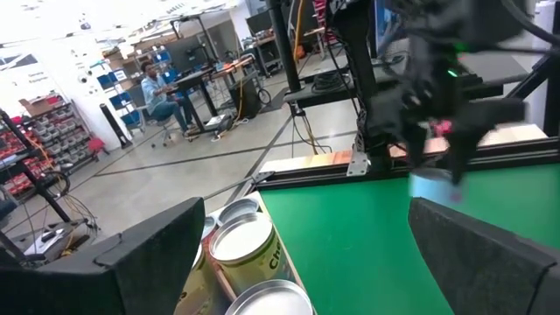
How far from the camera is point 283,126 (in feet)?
12.913

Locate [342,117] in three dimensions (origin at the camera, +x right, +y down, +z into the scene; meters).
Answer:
(0.727, -0.515, 3.441)

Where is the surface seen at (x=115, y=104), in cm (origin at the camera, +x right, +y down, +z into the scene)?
(-315.6, -105.3, 532.7)

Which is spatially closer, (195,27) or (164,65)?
(164,65)

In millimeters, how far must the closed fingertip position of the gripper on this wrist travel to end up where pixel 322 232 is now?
525

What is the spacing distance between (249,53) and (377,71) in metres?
4.449

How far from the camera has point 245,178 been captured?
9.604ft

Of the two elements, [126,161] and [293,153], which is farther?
[126,161]

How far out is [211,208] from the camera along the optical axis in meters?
2.623

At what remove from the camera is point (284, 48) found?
1072mm

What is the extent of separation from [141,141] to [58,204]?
9.121 feet

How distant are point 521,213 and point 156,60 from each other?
5.437 meters

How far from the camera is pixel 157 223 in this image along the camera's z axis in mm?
80

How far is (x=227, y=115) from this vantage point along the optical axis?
15.641 ft

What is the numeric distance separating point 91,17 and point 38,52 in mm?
1019

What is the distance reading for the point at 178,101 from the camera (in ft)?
14.970

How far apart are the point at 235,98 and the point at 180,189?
1.999 meters

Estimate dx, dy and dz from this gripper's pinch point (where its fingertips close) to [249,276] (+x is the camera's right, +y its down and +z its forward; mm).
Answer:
(-40, 87, 150)

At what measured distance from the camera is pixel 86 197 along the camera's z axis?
394.7 cm

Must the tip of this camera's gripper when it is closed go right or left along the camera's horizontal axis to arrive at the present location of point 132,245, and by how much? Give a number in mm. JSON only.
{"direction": "left", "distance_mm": 46}

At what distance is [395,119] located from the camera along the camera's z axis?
0.378 meters

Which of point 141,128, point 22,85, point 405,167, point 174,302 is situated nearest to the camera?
point 174,302

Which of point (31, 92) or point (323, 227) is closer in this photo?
point (323, 227)

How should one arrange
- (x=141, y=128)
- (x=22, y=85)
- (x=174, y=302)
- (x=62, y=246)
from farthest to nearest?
(x=141, y=128) > (x=22, y=85) > (x=62, y=246) > (x=174, y=302)

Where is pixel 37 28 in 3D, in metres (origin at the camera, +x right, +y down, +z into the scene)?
(-3.917, -2.103, 4.481)

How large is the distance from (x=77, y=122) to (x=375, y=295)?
6.144 meters

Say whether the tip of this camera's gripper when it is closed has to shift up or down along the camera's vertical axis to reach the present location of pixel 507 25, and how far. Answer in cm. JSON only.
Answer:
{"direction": "up", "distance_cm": 14.8}
